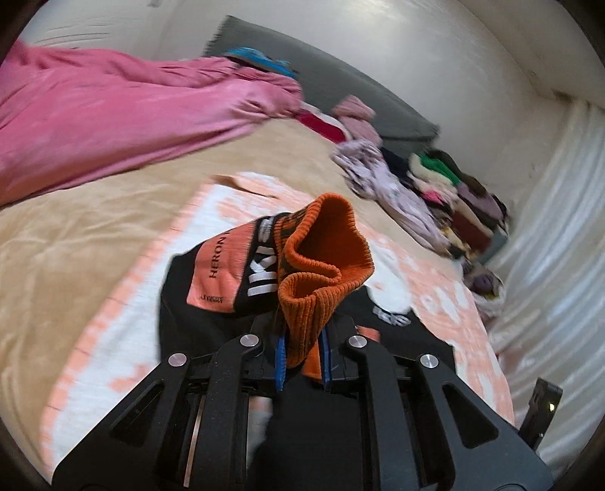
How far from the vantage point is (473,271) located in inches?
54.86

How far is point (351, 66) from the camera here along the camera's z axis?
1.556 meters

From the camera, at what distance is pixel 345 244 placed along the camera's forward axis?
0.107 m

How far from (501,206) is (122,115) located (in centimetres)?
258.1

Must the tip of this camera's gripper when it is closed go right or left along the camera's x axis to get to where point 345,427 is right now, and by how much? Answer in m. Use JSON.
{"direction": "right", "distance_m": 0.050}

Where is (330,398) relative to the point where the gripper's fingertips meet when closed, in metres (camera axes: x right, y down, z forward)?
(0.033, 0.149, 0.093)

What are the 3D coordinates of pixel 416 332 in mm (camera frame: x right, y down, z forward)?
(226, 181, 393)

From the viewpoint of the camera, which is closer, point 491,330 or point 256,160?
point 256,160

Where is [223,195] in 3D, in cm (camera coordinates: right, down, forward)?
(-15.4, -8.8, 43.2)

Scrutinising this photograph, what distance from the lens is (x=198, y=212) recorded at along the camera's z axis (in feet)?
1.193

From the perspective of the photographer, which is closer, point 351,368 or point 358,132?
point 351,368

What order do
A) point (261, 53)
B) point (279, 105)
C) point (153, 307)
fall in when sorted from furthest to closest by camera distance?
point (261, 53)
point (279, 105)
point (153, 307)

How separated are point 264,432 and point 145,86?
70.6 cm

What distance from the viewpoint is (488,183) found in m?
1.908

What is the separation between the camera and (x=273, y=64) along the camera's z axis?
1.350 metres

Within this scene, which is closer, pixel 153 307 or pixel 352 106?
pixel 153 307

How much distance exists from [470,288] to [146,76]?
6.996 ft

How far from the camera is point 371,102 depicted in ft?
5.300

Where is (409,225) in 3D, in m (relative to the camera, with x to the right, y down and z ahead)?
(0.422, -0.061, 0.844)

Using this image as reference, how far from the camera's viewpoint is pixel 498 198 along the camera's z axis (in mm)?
1711

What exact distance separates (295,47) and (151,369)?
6.997 feet

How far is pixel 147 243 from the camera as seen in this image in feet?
0.878

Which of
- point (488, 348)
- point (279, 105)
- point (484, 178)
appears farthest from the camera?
point (484, 178)

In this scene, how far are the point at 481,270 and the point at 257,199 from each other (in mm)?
1741

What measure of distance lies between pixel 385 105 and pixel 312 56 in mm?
734

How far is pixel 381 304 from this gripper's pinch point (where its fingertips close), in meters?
0.351

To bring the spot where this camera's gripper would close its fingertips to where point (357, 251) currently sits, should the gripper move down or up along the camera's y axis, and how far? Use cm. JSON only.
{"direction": "up", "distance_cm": 3.0}
